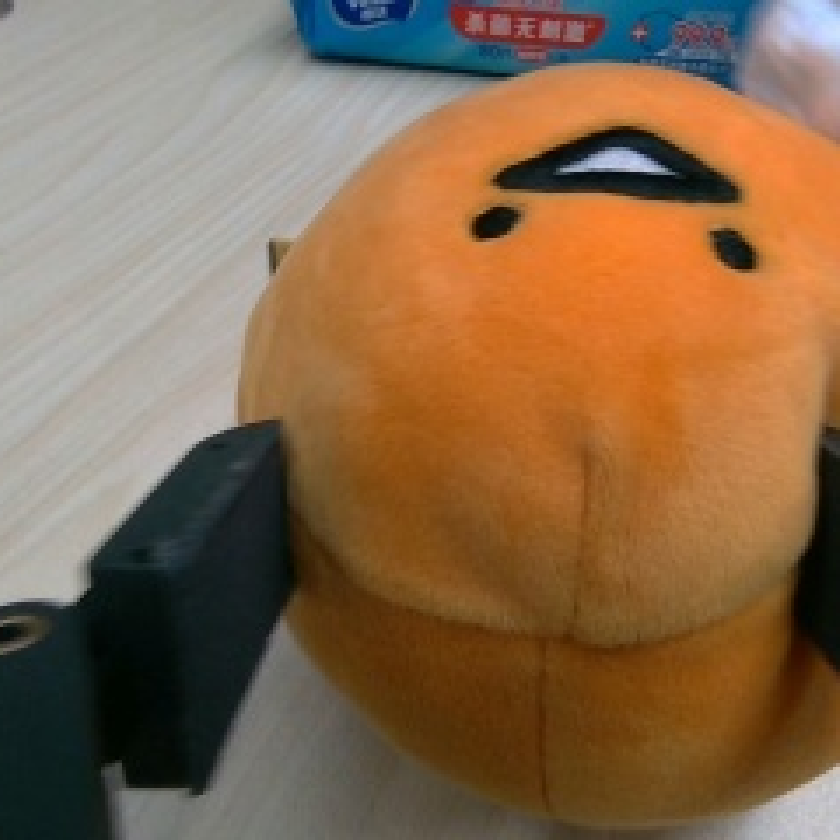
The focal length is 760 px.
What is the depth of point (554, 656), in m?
0.08
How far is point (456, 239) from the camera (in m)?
0.08
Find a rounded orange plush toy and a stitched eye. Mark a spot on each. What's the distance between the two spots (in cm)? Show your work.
Rounded orange plush toy: at (610, 288), depth ≈ 7.7 cm
Stitched eye: at (736, 253), depth ≈ 8.3 cm
Gap in the image plane ≈ 1.6 cm
Depth gap = 8.3 - 7.7 = 0.6 cm
Total distance = √(gap in the image plane² + depth gap²) = √(1.6² + 0.6²) = 1.7 cm
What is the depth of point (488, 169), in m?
0.09
